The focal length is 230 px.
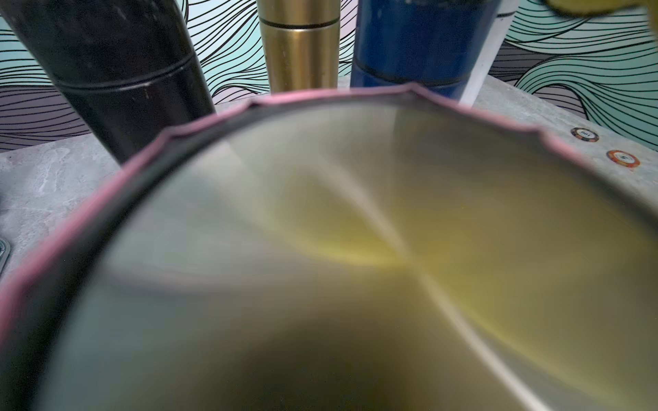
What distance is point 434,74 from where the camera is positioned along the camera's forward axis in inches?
4.17

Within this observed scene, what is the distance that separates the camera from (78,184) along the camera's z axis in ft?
1.113

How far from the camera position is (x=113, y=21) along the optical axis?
0.288 feet

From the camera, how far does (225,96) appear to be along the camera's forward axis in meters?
0.521

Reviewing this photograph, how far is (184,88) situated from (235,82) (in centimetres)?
46.6

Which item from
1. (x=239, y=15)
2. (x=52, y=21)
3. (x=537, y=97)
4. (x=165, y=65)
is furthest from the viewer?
(x=537, y=97)

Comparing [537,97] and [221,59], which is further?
[537,97]

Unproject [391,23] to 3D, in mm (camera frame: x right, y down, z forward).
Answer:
(28, -73, 96)

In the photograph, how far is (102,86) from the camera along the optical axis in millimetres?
98

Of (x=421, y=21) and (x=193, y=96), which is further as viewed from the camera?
(x=193, y=96)

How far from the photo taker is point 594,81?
478 mm

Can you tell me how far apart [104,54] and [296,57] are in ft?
0.391

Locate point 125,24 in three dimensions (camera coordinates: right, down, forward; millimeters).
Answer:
(-78, -68, 90)

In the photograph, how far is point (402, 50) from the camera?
0.101 m

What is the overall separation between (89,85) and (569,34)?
2.585 feet

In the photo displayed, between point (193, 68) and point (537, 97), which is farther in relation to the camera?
point (537, 97)

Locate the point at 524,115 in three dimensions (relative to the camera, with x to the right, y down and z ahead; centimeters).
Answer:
(40.7, -17.9, 46.7)

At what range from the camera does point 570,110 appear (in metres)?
0.522

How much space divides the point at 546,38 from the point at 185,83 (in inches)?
29.92

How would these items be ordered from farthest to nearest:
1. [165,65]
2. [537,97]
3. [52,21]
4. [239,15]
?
[537,97] → [239,15] → [165,65] → [52,21]

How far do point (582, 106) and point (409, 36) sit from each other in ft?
2.247

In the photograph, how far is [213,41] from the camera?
0.454 m

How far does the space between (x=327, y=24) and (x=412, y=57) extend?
9.9 centimetres
